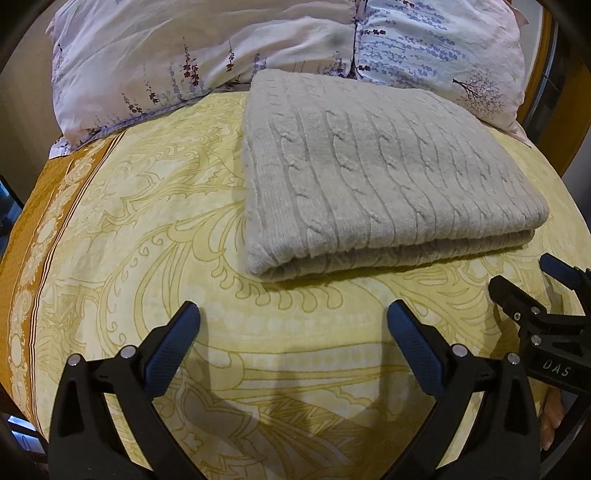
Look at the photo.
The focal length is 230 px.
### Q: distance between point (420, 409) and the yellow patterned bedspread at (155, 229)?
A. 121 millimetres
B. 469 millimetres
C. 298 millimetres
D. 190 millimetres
D.

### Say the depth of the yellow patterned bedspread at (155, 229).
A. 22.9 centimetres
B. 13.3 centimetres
B.

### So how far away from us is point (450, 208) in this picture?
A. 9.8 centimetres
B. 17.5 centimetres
A.

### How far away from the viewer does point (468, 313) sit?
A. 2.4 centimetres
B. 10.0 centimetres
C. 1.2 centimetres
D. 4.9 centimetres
B.

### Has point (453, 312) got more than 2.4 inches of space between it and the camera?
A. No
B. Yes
B.

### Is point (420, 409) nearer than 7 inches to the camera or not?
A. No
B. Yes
B.

